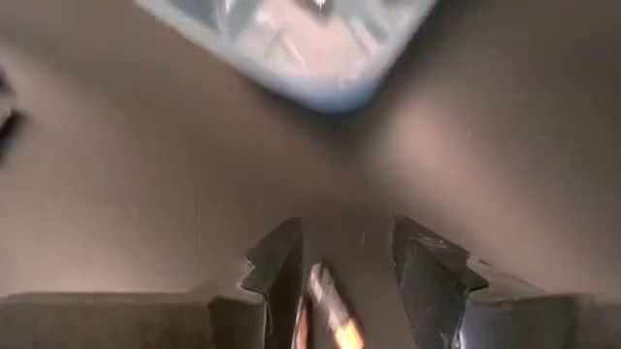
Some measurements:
From the viewpoint of this photo, the spot at pixel 371,136 is 0.186 metres away.
The estimated distance from the spot at pixel 592,105 to the spot at pixel 457,326 is 0.170 metres.
The camera is separated from the spot at pixel 457,326 by 0.062 metres.
